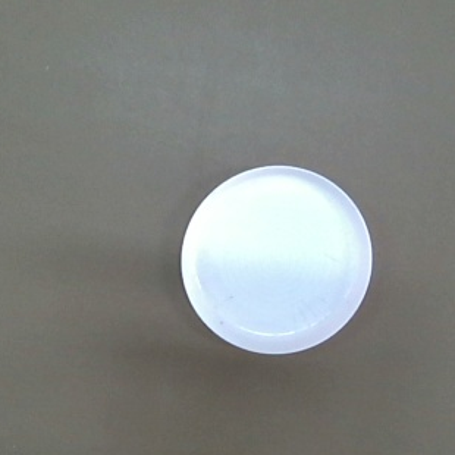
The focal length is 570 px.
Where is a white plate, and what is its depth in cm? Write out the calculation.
Position in the image: (278, 241)
Edges: (181, 259), (370, 259)
Span in the image = 370 - 181 = 189 px
Real span ≈ 18.4 cm
Depth = focal length · real span / span in the image = 570 · 18.4 / 189 = 55.5 cm
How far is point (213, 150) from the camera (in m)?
0.547
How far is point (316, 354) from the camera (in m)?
0.586
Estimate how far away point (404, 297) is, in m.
0.576
